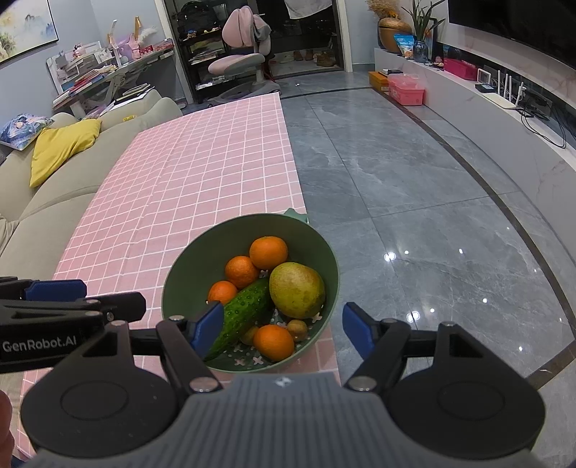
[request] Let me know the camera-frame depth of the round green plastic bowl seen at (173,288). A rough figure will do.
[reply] 29 cm
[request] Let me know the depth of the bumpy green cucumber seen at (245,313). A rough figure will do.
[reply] 28 cm
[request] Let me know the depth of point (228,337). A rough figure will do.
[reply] 27 cm
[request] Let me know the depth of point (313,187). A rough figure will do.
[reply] 116 cm
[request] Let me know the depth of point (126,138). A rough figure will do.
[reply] 98 cm
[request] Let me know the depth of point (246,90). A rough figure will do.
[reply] 214 cm
